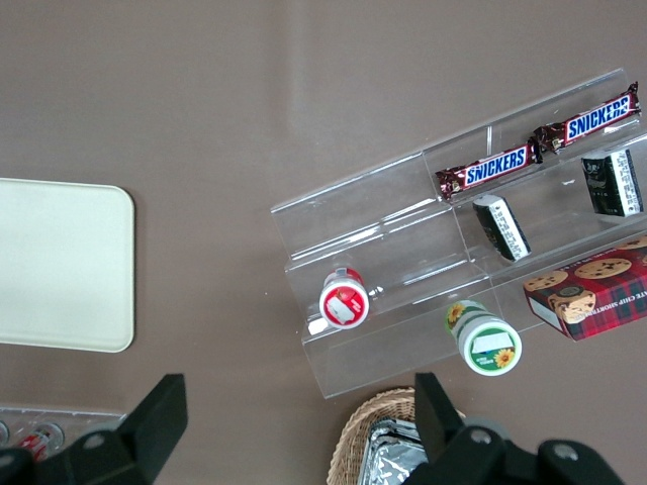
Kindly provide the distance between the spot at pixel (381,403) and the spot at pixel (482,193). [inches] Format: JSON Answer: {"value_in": 13.0}
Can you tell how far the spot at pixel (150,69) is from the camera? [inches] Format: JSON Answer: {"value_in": 22.2}
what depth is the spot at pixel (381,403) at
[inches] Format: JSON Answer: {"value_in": 23.0}
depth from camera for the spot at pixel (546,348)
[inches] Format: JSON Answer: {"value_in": 23.2}
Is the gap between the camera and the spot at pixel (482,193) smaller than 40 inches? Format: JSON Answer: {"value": true}
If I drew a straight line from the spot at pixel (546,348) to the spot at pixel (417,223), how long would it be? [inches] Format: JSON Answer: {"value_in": 10.4}
